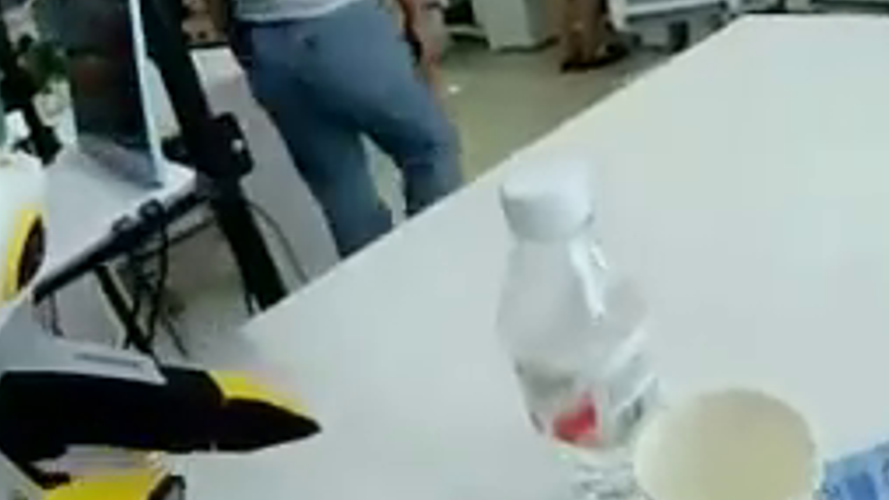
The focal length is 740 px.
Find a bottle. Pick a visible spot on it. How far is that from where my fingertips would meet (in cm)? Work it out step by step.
Where the fingertips would meet: at (599, 471), depth ~ 12.8 cm
Bottle: at (568, 319), depth ~ 27.8 cm
Forward = object depth - fingertip depth = 27.8 - 12.8 = 15.0 cm
Right of the fingertips ~ 0.0 cm
Down from the fingertips ~ 0.2 cm
Straight-line distance = sqrt(forward**2 + right**2 + down**2) = sqrt(15.0**2 + 0.0**2 + 0.2**2) = 15.0 cm
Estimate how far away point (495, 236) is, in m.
0.641
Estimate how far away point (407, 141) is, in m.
1.471
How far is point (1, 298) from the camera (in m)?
0.147
